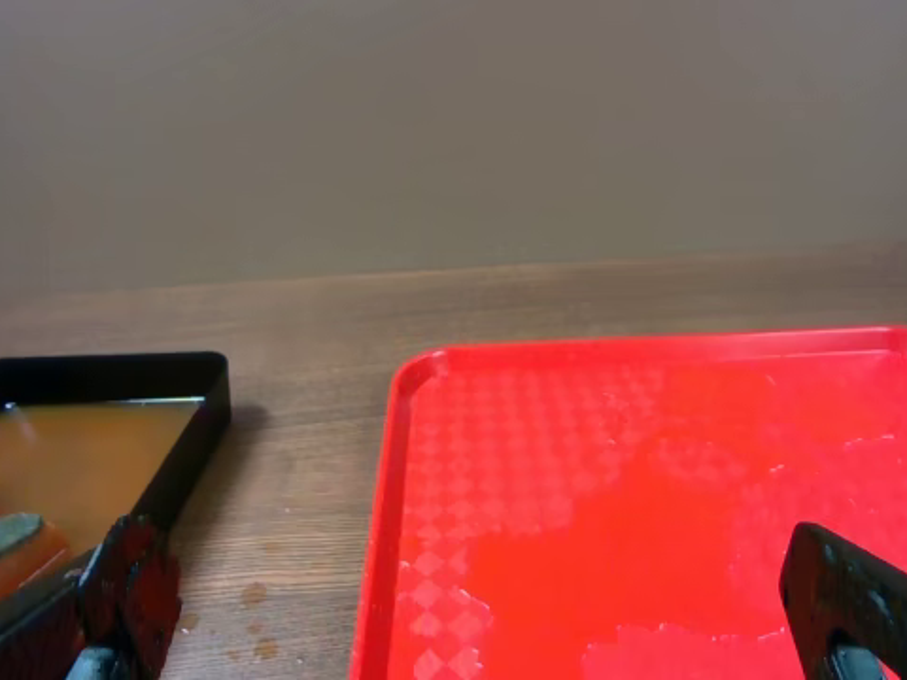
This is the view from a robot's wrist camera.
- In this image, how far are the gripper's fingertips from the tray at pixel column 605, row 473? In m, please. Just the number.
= 0.269
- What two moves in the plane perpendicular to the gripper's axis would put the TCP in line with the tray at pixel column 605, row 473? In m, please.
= right: 0.072, down: 0.150
